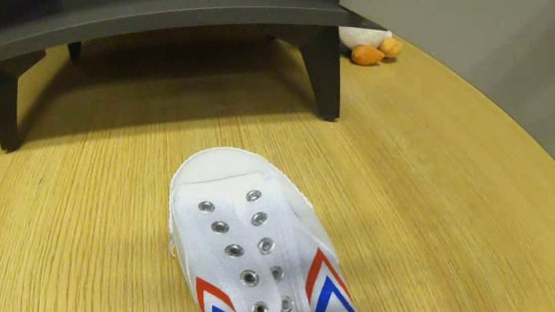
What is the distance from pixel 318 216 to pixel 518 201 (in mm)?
239

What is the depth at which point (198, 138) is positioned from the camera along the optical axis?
0.292 m

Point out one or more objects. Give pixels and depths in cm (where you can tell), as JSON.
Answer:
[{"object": "white canvas shoe", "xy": [245, 238]}, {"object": "dark grey shoe cabinet", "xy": [150, 5], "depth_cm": 23.4}, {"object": "wooden floor", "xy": [11, 288], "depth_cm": 14.9}]

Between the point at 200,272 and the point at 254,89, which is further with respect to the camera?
the point at 254,89

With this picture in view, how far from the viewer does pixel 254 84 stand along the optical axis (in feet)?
1.245

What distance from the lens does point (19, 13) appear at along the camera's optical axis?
25.7 cm

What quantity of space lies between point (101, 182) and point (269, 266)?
16.8cm

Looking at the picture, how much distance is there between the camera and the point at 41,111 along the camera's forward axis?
0.307 m

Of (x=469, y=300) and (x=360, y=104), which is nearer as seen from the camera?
(x=469, y=300)

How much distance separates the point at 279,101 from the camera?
0.355m

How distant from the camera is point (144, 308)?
0.162 m

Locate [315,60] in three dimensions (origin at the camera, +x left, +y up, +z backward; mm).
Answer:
(-40, 111, -316)

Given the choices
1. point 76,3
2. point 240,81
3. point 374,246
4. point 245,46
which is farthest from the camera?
point 245,46

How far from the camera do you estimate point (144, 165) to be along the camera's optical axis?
0.843ft

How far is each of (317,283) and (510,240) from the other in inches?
8.72

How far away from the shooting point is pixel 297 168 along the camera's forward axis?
0.900 feet

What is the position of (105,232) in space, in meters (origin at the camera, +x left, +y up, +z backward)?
(0.120, -0.059, -0.200)

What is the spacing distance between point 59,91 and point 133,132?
0.552ft
